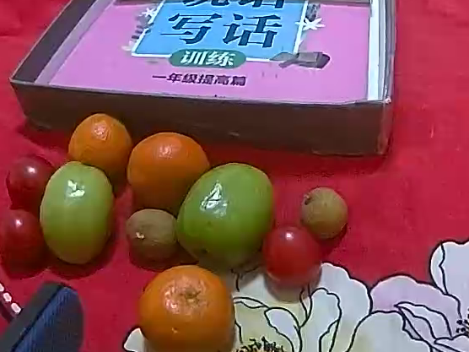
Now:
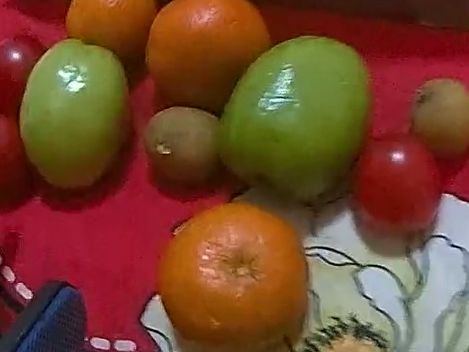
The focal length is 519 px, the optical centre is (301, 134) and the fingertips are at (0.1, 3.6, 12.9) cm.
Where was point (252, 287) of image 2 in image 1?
[198, 310]
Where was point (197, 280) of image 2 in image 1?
[162, 305]
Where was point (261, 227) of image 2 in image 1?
[203, 276]
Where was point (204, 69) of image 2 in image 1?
[165, 184]
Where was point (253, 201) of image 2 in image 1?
[198, 265]
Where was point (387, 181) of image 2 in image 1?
[285, 251]
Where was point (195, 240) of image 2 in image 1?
[160, 284]
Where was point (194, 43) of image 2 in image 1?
[159, 167]
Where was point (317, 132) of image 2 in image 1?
[238, 222]
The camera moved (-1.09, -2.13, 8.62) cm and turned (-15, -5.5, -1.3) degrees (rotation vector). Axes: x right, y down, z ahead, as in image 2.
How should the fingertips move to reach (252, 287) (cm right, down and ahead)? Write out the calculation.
In image 1: (198, 310)
Lens distortion: large, but it has little effect on this depth
With the camera's turn undone = (198, 310) rotated by (15, 5.5, 1.3) degrees = (251, 165)
Disparity in y = 165 - 287 = -122 px
Pixels from centre = 165 - 134 = 31 px
Depth = (focal length * move down - pixels from centre * move ahead) / disparity = (519 * (-2.13) - 31 * 8.62) / (-122) = (-1105.47 - 267.22) / (-122) = -1372.69 / (-122) = 11.3 cm
Right of the camera = (x - centre x) * depth / focal length = (252 - 301) * 11.3 / 519 = -1.1 cm
Down from the camera = (y - centre y) * depth / focal length = (287 - 134) * 11.3 / 519 = 3.3 cm
From the fingertips = (right, down, depth) - fingertips = (-1.1, 3.3, 11.3) - (0.1, 3.6, 12.9) = (-1.2, -0.3, -1.6) cm
Between the fingers? yes
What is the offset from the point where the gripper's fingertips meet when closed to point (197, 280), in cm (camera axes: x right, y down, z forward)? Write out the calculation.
In image 1: (162, 305)
Lens distortion: too large to triangulate
Depth ≈ 12.2 cm
Right of the camera ≈ -2.5 cm
Down from the camera ≈ 3.6 cm
From the fingertips = (right, down, depth) - fingertips = (-2.5, 3.6, 12.2) - (0.1, 3.6, 12.9) = (-2.6, 0.0, -0.7) cm
Between the fingers? maybe
